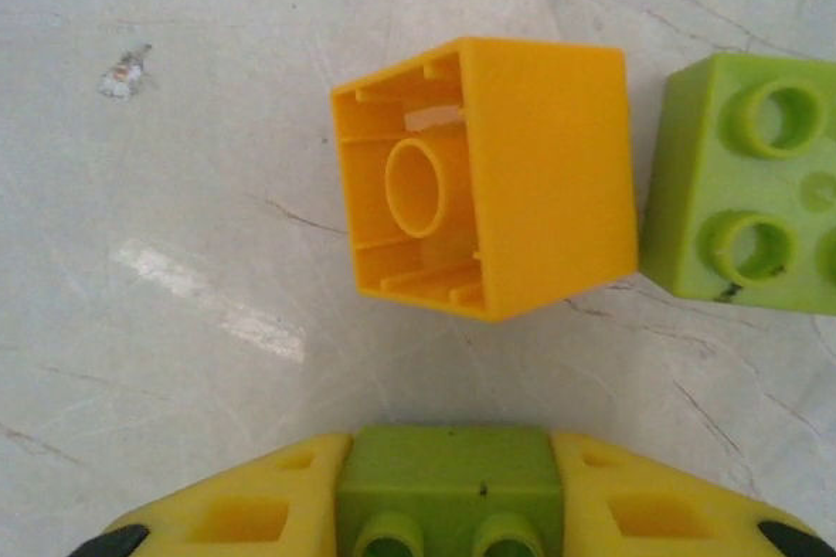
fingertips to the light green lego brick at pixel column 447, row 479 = 16 millimeters.
